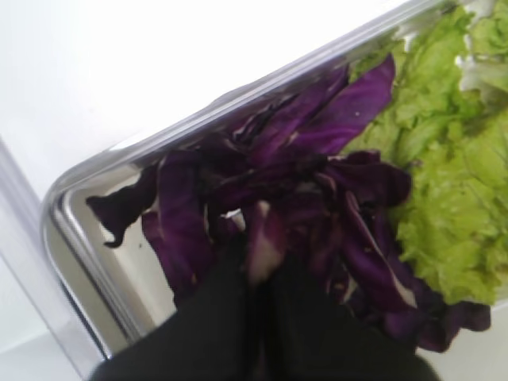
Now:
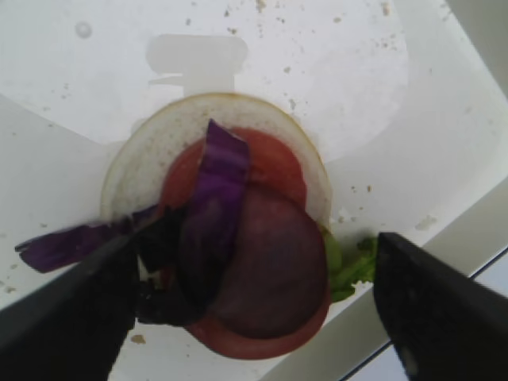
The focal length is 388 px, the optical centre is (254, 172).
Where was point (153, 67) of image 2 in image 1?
out of view
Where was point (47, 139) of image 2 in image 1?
out of view
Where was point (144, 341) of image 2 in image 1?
out of view
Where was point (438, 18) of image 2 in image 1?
out of view
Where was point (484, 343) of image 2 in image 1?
on the gripper
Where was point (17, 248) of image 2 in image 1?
out of view
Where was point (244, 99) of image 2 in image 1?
out of view
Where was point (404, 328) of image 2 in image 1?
on the gripper
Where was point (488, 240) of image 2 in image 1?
out of view
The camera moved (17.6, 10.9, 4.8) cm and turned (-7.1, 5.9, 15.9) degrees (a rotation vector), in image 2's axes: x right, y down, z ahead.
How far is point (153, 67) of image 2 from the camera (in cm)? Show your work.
Match in image 1: out of view, so can't triangulate
Depth by eye ≈ 15.5 cm
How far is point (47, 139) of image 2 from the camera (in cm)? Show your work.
Match in image 1: out of view, so can't triangulate
Depth by eye ≈ 15.8 cm
